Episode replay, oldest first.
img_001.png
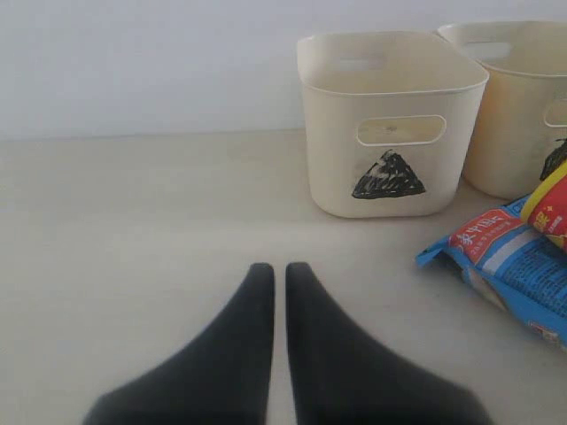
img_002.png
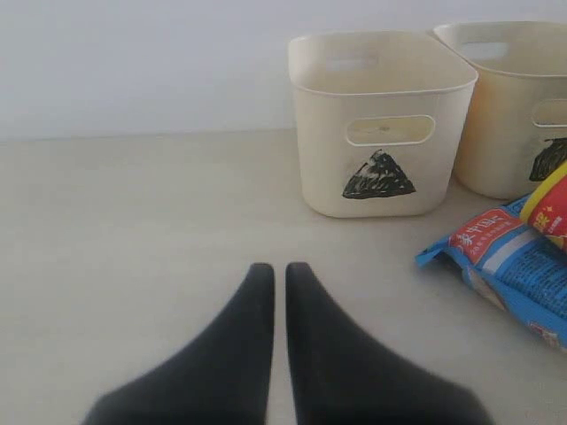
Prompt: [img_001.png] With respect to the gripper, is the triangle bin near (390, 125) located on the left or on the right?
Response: Right

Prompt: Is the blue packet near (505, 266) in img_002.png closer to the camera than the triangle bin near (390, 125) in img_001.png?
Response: Yes

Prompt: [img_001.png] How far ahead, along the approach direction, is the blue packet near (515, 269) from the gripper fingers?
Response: 171mm

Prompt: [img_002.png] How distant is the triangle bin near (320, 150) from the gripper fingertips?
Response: 309mm

